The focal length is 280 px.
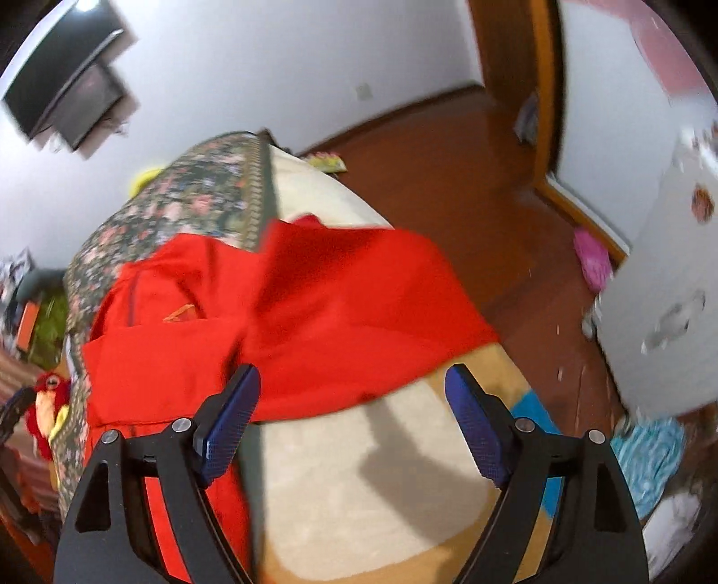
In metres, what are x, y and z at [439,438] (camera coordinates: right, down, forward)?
(0.059, 0.094, 0.160)

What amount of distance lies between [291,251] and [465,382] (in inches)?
7.01

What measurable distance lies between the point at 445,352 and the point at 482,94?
2.045 metres

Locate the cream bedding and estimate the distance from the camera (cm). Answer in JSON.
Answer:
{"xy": [359, 485], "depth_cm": 15.5}

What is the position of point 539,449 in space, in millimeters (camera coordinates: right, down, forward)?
(54, 43, 56)

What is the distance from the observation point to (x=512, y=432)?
0.067 metres

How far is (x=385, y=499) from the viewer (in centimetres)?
14.6

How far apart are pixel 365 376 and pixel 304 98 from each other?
57.79 inches

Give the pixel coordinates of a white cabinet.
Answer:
(664,292)

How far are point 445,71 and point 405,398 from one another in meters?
1.956

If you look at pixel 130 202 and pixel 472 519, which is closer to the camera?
pixel 472 519

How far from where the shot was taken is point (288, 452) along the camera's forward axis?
0.189 m

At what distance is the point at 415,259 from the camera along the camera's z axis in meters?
0.257

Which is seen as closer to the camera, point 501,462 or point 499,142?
point 501,462

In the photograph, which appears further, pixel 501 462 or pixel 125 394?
pixel 125 394

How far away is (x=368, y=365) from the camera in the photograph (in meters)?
0.199

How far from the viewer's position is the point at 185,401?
23.0cm

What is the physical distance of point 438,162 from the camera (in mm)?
1100

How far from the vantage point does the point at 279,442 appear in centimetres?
19.7
